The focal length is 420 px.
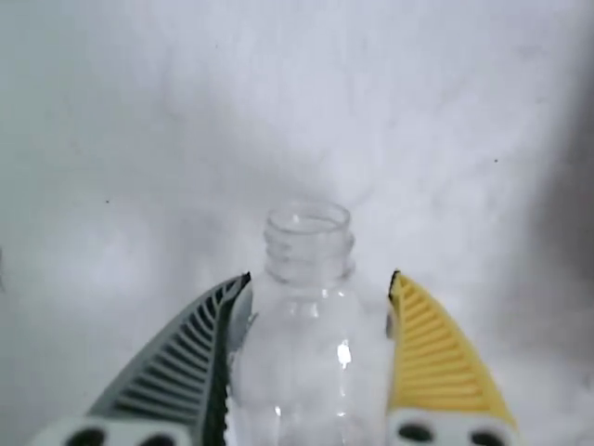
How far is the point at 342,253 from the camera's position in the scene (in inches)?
5.49

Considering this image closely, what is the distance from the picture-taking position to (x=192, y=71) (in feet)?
0.437

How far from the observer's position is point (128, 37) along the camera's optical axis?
0.432 ft

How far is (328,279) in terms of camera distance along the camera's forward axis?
0.136 m

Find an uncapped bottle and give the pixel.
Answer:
[297, 371]

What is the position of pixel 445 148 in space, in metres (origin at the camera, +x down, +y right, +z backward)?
(-0.025, 0.048, -0.136)

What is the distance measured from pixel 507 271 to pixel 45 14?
0.172 meters

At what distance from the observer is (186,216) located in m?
0.144

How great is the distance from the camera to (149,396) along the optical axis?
0.271 feet

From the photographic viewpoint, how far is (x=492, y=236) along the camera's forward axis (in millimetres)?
142

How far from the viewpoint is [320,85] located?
133mm

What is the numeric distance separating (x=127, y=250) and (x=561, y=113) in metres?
0.150

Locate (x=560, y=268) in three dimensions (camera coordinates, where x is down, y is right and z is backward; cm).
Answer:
(1.4, 8.9, -14.3)

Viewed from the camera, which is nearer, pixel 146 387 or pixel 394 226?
pixel 146 387

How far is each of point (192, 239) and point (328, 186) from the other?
0.050 metres

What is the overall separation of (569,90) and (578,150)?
0.019 m

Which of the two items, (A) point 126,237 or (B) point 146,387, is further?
(A) point 126,237
